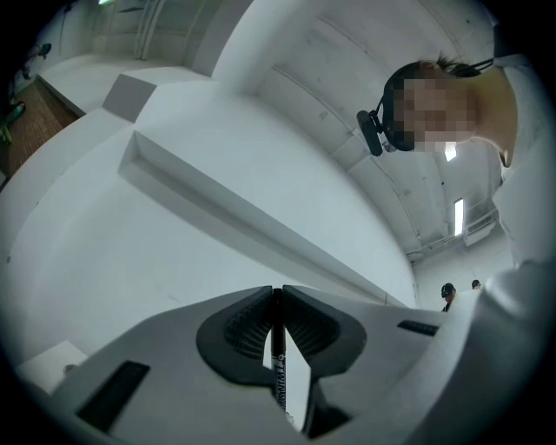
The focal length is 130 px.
### How far apart are point 193,114 and point 347,205 in real space, point to point? (Unit: cm)
Best guess: 141.8 cm.

### Say the depth of point 228,226. (Unit: cm)
Around 61.1 cm.

### Which of these is closer to the viewer: point 390,195 or point 355,145?
Point 355,145, I think.

### I'd like to know the distance between point 390,195 and point 176,185. (Unit: cm)
It's about 286.1 cm.

### Need depth of point 315,160 from the camera. (Unit: cm)
124.6 cm.

### Judging by depth only, is point 193,114 nearer to the viewer than point 347,205? Reply YES or NO.
YES

### how far away is point 176,185 from the camera in this shot
(Unit: cm)
Point 176,185 sits about 53.8 cm away.

### Point 228,226 to point 315,160, how far? (Unit: cm)
The distance is about 111.4 cm.

